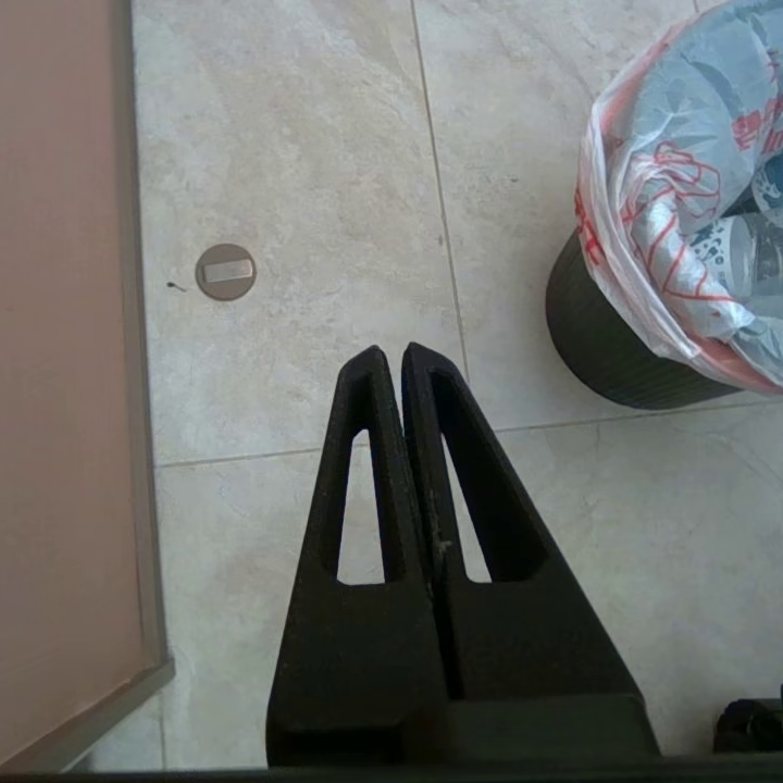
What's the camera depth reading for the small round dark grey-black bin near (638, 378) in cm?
57.8
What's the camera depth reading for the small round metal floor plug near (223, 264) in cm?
70.4
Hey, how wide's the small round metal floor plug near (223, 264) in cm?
5.9
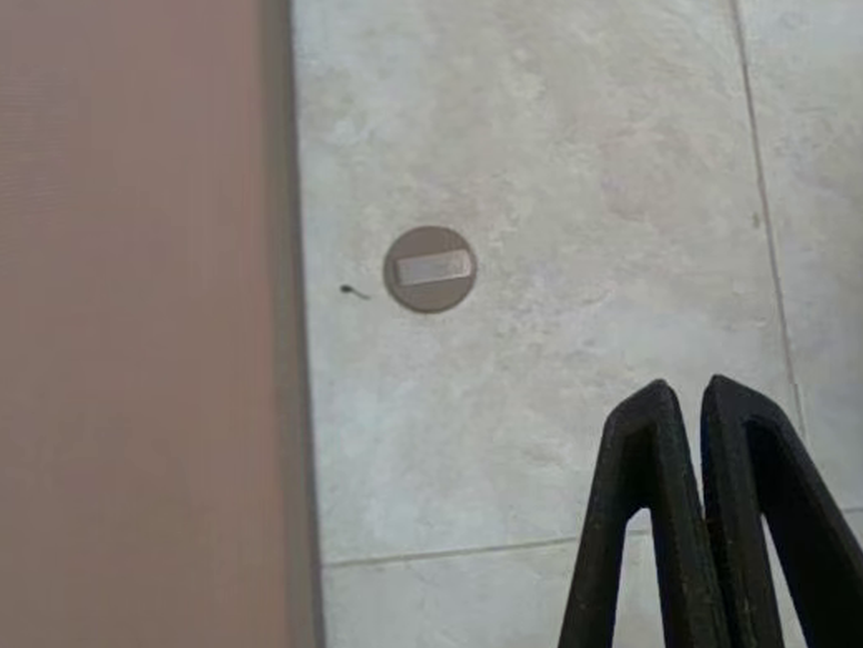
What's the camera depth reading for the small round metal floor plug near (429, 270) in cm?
70.2
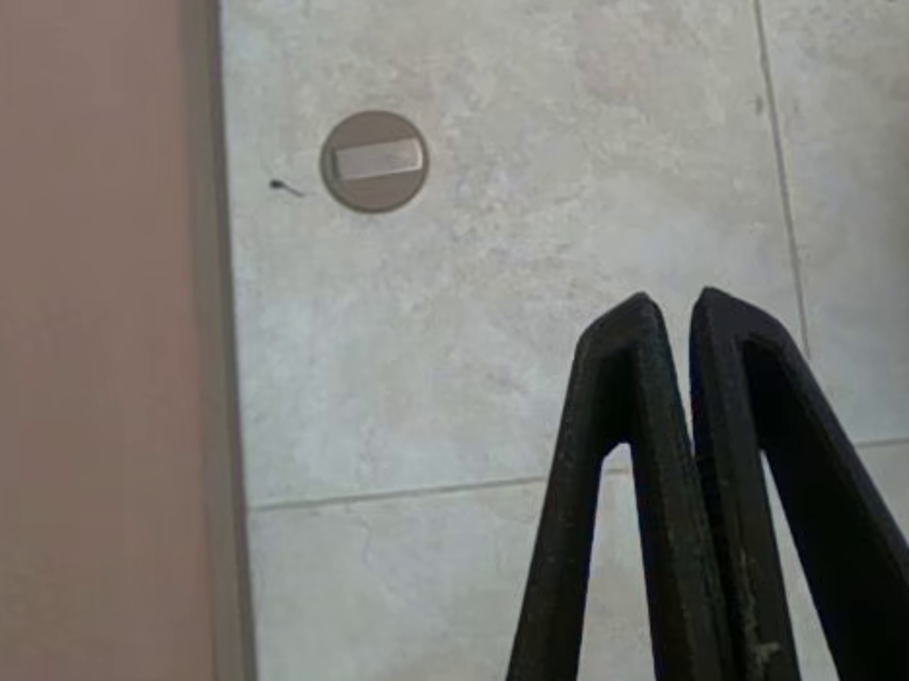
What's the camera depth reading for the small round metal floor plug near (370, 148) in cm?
70.4
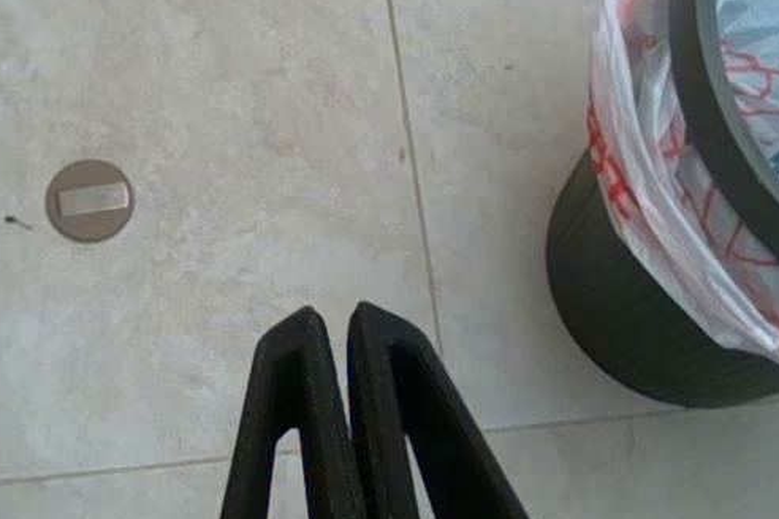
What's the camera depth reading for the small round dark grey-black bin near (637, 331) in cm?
58.6
